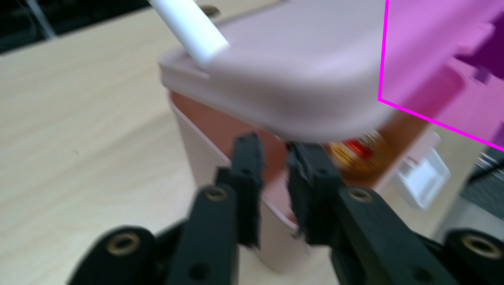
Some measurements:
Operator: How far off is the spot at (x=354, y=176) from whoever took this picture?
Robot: around 28.6 cm
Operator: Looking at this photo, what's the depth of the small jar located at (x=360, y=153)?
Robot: around 29.1 cm
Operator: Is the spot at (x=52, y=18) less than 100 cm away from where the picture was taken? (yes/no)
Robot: no
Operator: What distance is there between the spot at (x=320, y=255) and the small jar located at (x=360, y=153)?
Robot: around 12.0 cm
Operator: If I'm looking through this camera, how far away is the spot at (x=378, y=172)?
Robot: around 28.6 cm
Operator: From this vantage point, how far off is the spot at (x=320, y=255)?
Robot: around 24.8 cm
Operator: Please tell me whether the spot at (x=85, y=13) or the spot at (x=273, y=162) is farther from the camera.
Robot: the spot at (x=85, y=13)
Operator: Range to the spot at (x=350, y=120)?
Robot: around 8.5 cm
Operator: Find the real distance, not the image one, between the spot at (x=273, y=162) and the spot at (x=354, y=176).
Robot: around 9.1 cm
